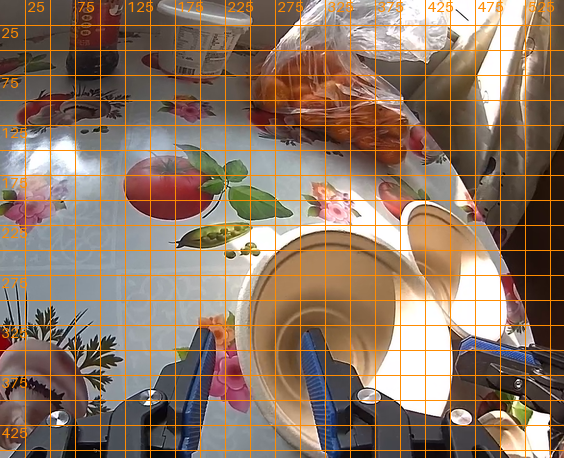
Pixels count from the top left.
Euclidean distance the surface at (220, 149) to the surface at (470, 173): 54.2 centimetres
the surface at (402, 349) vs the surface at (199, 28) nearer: the surface at (402, 349)
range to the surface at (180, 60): 32.1 centimetres
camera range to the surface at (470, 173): 56.7 centimetres
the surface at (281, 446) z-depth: 14.0 centimetres
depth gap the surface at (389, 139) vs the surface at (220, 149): 8.8 centimetres
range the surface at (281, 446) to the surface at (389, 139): 34.4 centimetres
